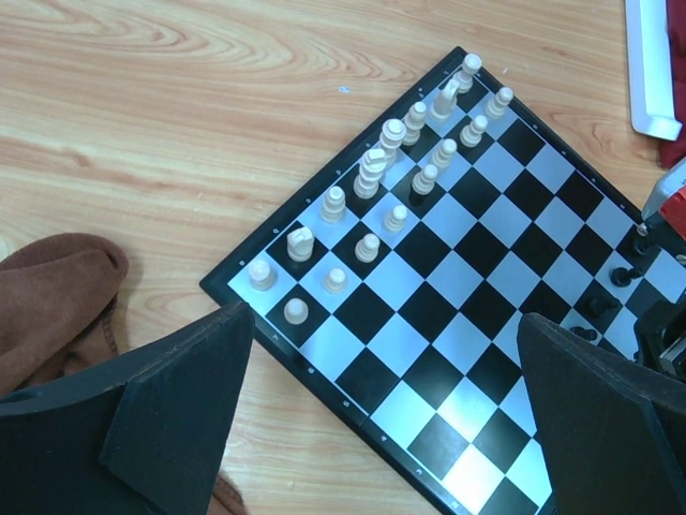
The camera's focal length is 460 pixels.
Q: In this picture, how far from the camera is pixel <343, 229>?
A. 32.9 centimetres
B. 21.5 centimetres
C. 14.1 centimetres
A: A
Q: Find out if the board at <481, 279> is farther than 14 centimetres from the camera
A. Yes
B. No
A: A
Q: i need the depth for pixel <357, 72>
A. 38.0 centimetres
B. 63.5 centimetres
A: A
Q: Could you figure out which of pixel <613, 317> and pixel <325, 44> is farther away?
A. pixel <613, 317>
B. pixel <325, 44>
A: B
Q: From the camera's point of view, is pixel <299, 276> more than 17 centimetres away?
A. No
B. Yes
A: B
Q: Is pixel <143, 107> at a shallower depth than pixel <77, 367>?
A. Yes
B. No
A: B
